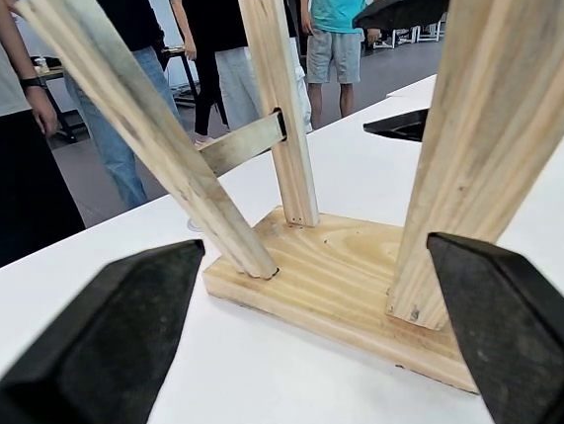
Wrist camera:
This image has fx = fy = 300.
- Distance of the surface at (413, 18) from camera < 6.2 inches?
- No.
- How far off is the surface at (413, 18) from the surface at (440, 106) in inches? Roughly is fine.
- Roughly 5 inches.
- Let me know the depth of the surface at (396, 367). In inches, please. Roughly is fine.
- Roughly 8 inches.
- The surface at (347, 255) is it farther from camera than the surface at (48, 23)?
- Yes.
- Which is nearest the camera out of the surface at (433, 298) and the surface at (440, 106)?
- The surface at (440, 106).
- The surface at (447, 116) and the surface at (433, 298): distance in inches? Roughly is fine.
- Roughly 4 inches.
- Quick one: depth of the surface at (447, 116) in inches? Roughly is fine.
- Roughly 4 inches.
